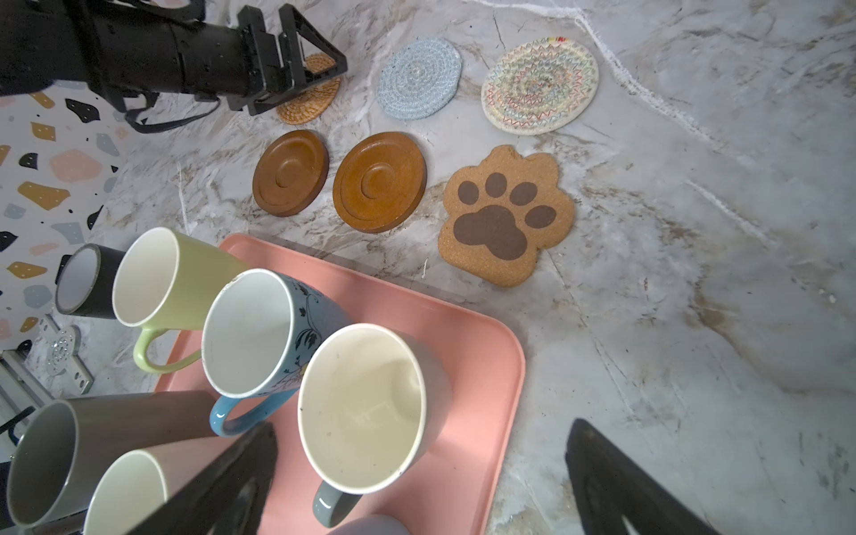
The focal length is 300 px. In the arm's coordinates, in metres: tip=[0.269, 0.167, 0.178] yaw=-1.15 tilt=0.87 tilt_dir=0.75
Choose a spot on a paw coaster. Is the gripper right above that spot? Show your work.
Paw coaster: at (509, 208)
Going straight down, the gripper lands at: (490, 401)
Gap right in the image ≈ 0.031 m
Gap up in the image ≈ 0.149 m
Image right, in the arm's axes = (cos(yaw), sin(yaw)) = (cos(-1.15), sin(-1.15)) = (0.408, -0.913)
Image up, in the arm's axes = (-sin(yaw), cos(yaw)) = (0.913, 0.408)
Move = gap right × image right + gap up × image up = 0.031 × (0.408, -0.913) + 0.149 × (0.913, 0.408) = (0.149, 0.032) m
Goal = tip + move = (0.269, 0.167) + (0.149, 0.032) = (0.418, 0.199) m
Distance to move = √(0.149² + 0.032²) = 0.152 m
Lined up (within 0.02 m)? 0.152 ≥ 0.02, so no
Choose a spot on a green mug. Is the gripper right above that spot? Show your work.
Green mug: at (176, 290)
Going straight down, the gripper lands at: (490, 401)
Gap right in the image ≈ -0.234 m
Gap up in the image ≈ 0.081 m
Image right, in the arm's axes = (cos(yaw), sin(yaw)) = (cos(-1.15), sin(-1.15)) = (0.408, -0.913)
Image up, in the arm's axes = (-sin(yaw), cos(yaw)) = (0.913, 0.408)
Move = gap right × image right + gap up × image up = -0.234 × (0.408, -0.913) + 0.081 × (0.913, 0.408) = (-0.022, 0.247) m
Goal = tip + move = (0.269, 0.167) + (-0.022, 0.247) = (0.247, 0.414) m
Distance to move = √((-0.022)² + 0.247²) = 0.248 m
Lined up (within 0.02 m)? 0.248 ≥ 0.02, so no
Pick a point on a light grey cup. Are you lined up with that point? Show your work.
Light grey cup: at (81, 431)
Going straight down, the gripper lands at: (490, 401)
Gap right in the image ≈ -0.284 m
Gap up in the image ≈ -0.018 m
Image right, in the arm's axes = (cos(yaw), sin(yaw)) = (cos(-1.15), sin(-1.15)) = (0.408, -0.913)
Image up, in the arm's axes = (-sin(yaw), cos(yaw)) = (0.913, 0.408)
Move = gap right × image right + gap up × image up = -0.284 × (0.408, -0.913) + (-0.018) × (0.913, 0.408) = (-0.132, 0.252) m
Goal = tip + move = (0.269, 0.167) + (-0.132, 0.252) = (0.137, 0.419) m
Distance to move = √((-0.132)² + 0.252²) = 0.284 m
Lined up (within 0.02 m)? 0.284 ≥ 0.02, so no
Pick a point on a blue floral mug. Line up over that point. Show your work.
Blue floral mug: at (272, 318)
Going straight down, the gripper lands at: (490, 401)
Gap right in the image ≈ -0.175 m
Gap up in the image ≈ 0.063 m
Image right, in the arm's axes = (cos(yaw), sin(yaw)) = (cos(-1.15), sin(-1.15)) = (0.408, -0.913)
Image up, in the arm's axes = (-sin(yaw), cos(yaw)) = (0.913, 0.408)
Move = gap right × image right + gap up × image up = -0.175 × (0.408, -0.913) + 0.063 × (0.913, 0.408) = (-0.014, 0.185) m
Goal = tip + move = (0.269, 0.167) + (-0.014, 0.185) = (0.255, 0.352) m
Distance to move = √((-0.014)² + 0.185²) = 0.186 m
Lined up already (within 0.02 m)? 0.186 ≥ 0.02, so no
